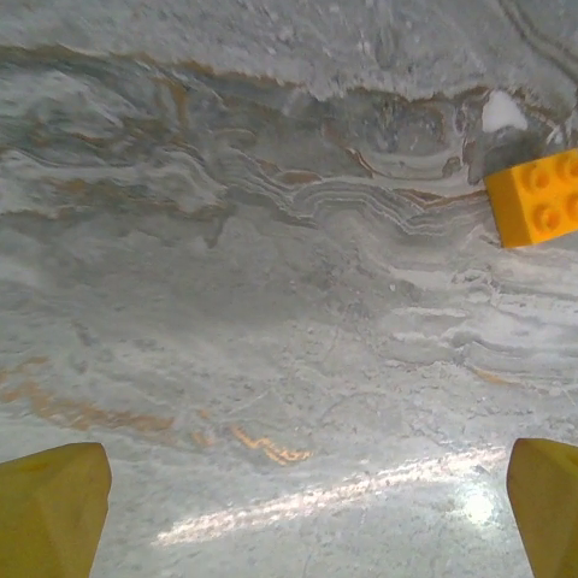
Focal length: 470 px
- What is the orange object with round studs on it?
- It is a toy building brick.
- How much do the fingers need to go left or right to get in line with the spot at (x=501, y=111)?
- 83 millimetres to the right.
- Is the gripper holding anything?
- No, the gripper isn't holding anything.
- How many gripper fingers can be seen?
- Two gripper fingers can be seen.
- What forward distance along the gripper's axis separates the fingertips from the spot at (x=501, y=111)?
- 146 millimetres.
